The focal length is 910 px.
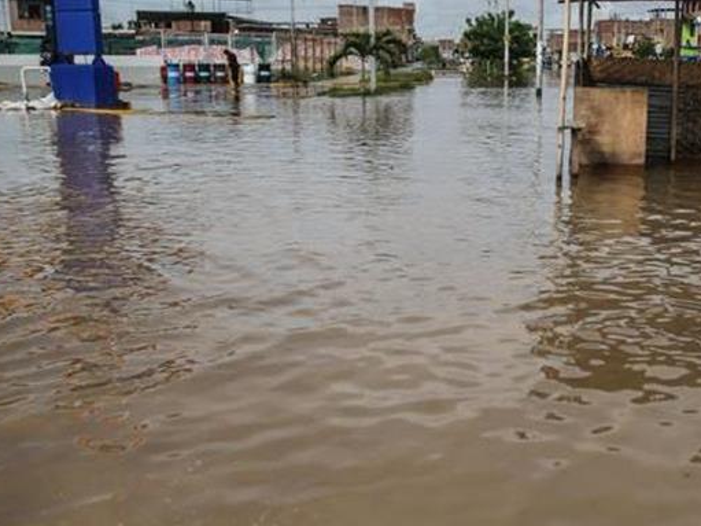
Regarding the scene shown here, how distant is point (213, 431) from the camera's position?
5055 mm

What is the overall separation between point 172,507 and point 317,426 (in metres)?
1.10

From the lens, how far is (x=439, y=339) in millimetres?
6528

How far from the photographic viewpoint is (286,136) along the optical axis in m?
22.7

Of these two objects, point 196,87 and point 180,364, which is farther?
point 196,87

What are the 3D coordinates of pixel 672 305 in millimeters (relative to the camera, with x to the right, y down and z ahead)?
(2620, 346, 7337)

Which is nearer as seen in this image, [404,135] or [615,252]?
[615,252]

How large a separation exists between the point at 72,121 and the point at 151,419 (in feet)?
81.1

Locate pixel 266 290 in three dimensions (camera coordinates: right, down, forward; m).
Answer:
(-0.72, 0.24, 7.92)

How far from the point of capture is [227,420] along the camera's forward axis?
5.20m

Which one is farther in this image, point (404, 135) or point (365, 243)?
point (404, 135)

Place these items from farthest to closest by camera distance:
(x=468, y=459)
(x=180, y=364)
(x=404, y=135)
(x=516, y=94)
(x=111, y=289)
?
(x=516, y=94) > (x=404, y=135) > (x=111, y=289) > (x=180, y=364) > (x=468, y=459)

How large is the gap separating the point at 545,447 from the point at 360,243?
17.0 ft

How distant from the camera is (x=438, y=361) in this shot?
240 inches

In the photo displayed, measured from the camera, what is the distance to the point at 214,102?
38.6 m

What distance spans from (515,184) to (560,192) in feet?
3.47

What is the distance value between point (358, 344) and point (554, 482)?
2.33 meters

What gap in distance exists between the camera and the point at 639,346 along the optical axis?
6351 millimetres

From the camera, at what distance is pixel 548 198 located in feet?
41.7

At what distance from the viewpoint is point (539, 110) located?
32.6 meters

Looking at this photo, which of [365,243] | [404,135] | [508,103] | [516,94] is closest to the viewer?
[365,243]

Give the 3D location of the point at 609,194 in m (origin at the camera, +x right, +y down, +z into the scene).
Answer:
(3.75, -0.99, 13.10)

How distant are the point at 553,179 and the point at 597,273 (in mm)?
6563
